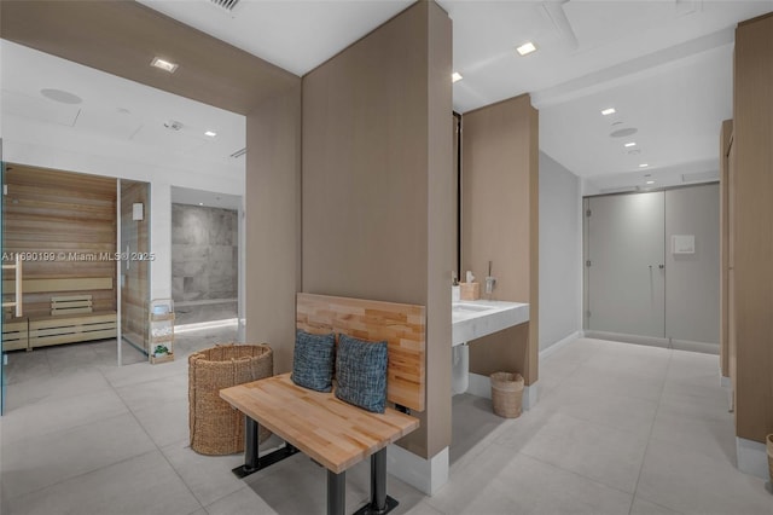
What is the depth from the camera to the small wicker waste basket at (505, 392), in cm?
300.4
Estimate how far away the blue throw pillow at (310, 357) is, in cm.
227.9
